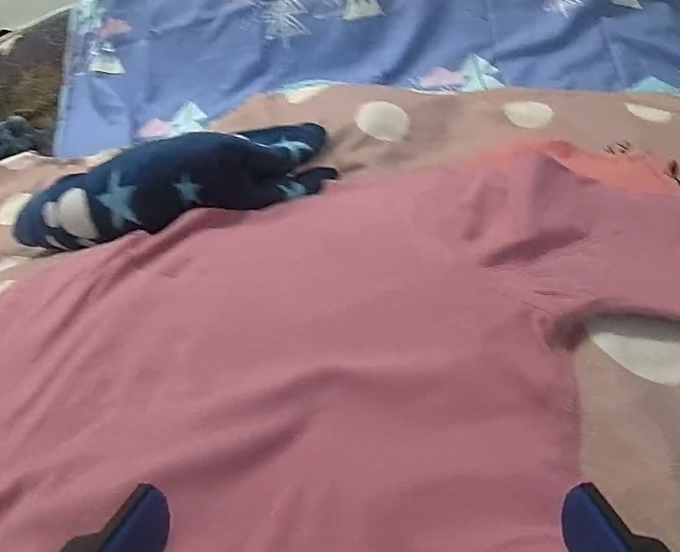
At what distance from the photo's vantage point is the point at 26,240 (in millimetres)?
520

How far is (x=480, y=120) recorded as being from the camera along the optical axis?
59.4 cm

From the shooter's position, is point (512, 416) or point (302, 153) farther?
point (302, 153)

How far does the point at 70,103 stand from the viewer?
942 mm

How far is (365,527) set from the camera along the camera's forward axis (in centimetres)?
15.8

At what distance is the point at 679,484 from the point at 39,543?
0.904 ft

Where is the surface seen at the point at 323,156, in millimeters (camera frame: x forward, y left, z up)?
(571, 20, 144)

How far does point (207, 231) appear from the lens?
0.375 meters

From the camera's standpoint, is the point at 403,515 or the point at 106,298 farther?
the point at 106,298

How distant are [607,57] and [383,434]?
0.990 meters

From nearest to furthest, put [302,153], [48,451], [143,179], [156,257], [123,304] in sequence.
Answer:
[48,451]
[123,304]
[156,257]
[143,179]
[302,153]

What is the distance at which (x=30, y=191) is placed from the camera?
2.200 feet

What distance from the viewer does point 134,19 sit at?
3.127 feet

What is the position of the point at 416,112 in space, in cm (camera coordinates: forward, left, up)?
(60.9, -9.8, 21.9)

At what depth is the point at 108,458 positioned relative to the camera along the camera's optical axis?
201 mm

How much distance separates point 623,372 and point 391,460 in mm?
111

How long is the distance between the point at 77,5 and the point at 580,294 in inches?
51.26

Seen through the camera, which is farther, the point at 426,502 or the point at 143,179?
the point at 143,179

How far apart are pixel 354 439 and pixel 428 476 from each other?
0.036 metres

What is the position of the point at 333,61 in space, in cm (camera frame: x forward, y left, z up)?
(92.3, 1.7, 44.3)

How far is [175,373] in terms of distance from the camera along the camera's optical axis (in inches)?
9.62

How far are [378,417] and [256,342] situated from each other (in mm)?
84

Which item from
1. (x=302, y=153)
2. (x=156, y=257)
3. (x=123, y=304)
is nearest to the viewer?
(x=123, y=304)
